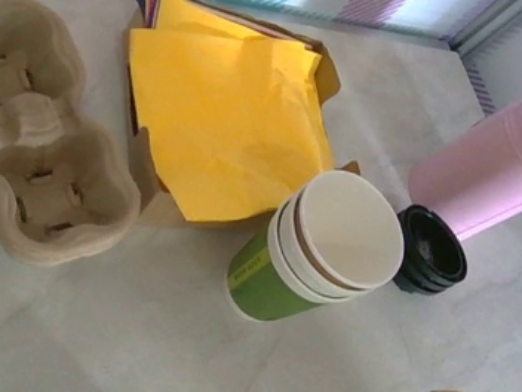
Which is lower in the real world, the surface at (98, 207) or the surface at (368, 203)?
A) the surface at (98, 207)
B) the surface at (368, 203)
A

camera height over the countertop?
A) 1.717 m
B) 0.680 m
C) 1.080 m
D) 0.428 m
D

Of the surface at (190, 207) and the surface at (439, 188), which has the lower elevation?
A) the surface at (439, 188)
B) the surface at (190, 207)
A

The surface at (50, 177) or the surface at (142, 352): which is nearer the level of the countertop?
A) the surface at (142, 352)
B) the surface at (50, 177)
A

